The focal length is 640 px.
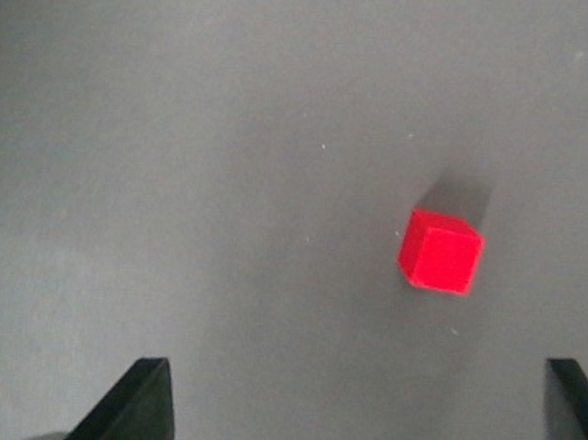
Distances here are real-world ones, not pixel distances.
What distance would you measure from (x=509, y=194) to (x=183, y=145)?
195mm

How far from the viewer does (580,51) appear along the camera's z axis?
354 millimetres

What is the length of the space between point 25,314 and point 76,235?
0.053m

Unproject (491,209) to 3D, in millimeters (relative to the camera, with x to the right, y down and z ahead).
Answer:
(122, -6, 381)

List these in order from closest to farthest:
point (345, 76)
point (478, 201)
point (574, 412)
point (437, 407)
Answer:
point (574, 412)
point (345, 76)
point (478, 201)
point (437, 407)

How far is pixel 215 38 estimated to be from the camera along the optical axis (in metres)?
0.339

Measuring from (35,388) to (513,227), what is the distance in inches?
11.62

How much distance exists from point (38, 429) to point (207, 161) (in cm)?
18.5

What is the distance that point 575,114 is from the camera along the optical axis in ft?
1.200

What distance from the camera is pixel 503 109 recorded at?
362 millimetres

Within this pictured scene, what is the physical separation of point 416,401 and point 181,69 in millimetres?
253

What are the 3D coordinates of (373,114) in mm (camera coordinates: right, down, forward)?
(46, -61, 358)

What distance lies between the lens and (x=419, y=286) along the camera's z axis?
394 millimetres

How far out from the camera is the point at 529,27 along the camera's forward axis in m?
0.347

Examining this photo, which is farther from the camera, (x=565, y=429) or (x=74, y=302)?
(x=74, y=302)

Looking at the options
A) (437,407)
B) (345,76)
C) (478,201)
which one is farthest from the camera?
(437,407)

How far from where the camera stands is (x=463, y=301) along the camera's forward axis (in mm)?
399

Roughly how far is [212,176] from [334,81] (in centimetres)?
8.6

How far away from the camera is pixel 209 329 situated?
1.281 ft

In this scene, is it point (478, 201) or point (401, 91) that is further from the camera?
point (478, 201)

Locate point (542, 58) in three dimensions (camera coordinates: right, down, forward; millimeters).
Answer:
(147, -95, 354)

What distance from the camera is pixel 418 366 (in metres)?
0.411

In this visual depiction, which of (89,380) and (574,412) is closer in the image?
(574,412)
